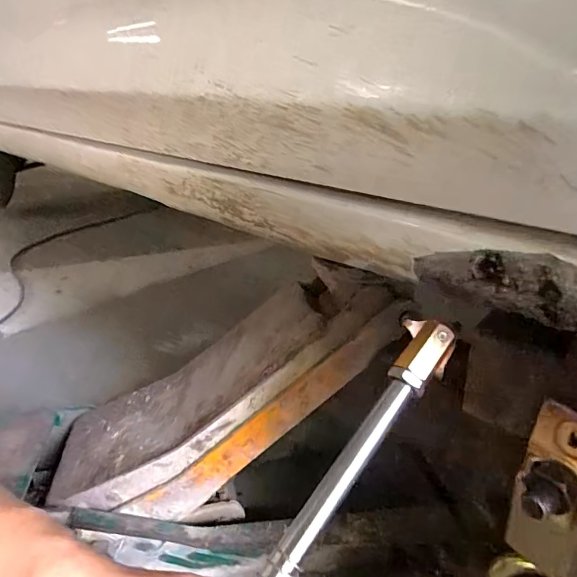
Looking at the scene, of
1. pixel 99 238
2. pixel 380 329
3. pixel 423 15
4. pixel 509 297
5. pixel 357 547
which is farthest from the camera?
pixel 99 238

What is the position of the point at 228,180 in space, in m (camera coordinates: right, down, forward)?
(-0.058, -0.103, 0.401)

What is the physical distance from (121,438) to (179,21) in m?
0.400

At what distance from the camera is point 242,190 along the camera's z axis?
38.9 centimetres

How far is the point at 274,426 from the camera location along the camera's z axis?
41.7 cm

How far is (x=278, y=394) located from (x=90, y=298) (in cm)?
81.5

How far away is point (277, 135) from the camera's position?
33.0 centimetres

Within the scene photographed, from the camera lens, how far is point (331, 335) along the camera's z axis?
15.68 inches

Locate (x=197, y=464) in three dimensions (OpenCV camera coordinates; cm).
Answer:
(-9.0, 17.3, 41.2)

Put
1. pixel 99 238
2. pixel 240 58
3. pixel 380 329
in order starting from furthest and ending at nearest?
1. pixel 99 238
2. pixel 380 329
3. pixel 240 58

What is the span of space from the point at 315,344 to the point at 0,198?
4.557ft

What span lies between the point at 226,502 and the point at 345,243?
1.100 ft

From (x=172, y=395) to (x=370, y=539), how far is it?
0.260 m

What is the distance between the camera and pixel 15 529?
0.747ft

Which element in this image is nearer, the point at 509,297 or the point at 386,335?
the point at 509,297

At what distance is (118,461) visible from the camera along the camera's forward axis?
0.410 metres

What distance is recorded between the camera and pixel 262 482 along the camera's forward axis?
560 mm

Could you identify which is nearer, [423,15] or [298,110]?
[423,15]

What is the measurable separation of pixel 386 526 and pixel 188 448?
0.751 feet

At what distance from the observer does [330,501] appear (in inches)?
9.44

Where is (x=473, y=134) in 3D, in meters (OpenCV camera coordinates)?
(0.100, -0.083, 0.226)

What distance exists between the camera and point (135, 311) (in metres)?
0.985

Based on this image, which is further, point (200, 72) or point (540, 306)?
point (200, 72)
